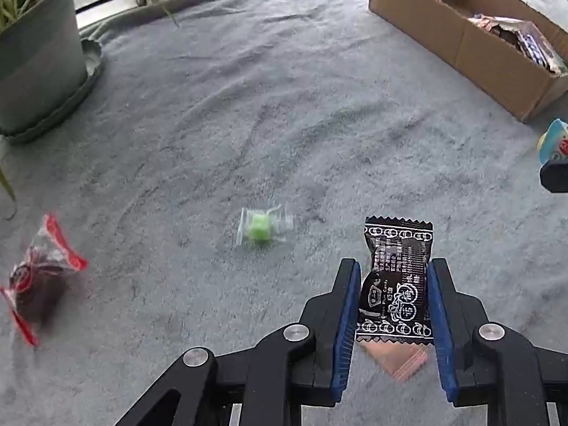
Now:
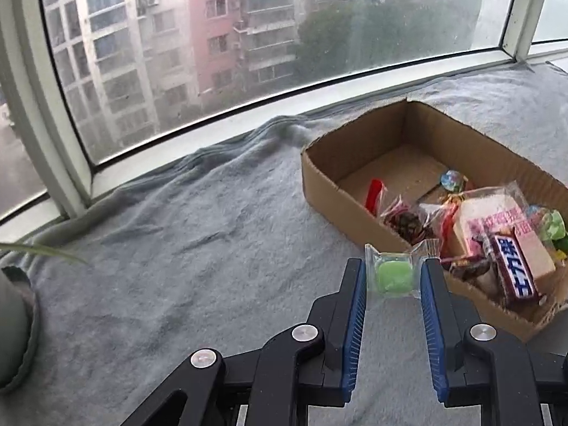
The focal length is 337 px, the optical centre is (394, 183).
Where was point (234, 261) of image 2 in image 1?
[312, 29]
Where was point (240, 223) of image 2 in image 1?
[316, 12]
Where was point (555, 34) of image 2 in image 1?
out of view
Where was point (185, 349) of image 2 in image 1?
[262, 71]
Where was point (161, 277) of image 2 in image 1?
[244, 34]
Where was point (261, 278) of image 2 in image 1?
[335, 39]
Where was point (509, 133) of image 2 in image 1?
hidden
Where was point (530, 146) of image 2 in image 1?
hidden
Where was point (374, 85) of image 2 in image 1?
out of view
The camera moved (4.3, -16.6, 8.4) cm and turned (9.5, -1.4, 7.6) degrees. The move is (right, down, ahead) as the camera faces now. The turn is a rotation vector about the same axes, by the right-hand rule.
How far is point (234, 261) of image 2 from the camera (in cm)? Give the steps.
In image 1: (312, 29)
Lens distortion: too large to triangulate
Depth ≈ 26.9 cm
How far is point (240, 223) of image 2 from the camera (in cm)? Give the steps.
In image 1: (316, 12)
Lens distortion: too large to triangulate
Depth ≈ 30.0 cm
